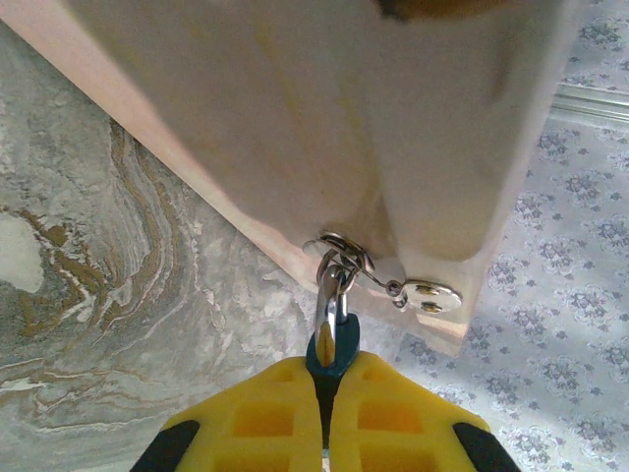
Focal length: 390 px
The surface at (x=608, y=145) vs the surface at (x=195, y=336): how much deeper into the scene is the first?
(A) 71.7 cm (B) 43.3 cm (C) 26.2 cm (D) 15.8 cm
B
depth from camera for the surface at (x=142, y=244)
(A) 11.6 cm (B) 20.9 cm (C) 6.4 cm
A
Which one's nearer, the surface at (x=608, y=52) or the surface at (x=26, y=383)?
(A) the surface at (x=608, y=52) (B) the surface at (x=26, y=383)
B
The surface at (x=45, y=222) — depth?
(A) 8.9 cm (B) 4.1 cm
A
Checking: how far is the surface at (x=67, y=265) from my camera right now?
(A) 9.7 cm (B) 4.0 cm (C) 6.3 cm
A
